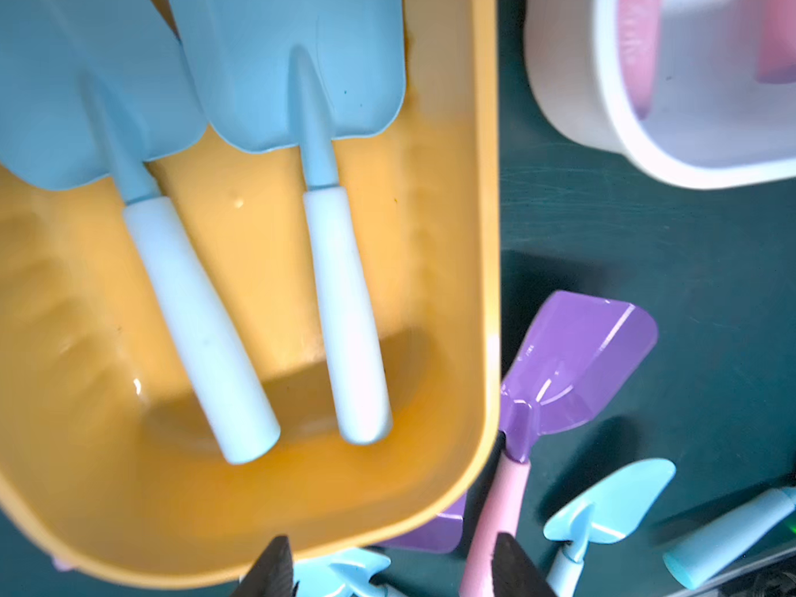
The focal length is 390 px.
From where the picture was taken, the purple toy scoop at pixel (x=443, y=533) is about 23.7 centimetres away.
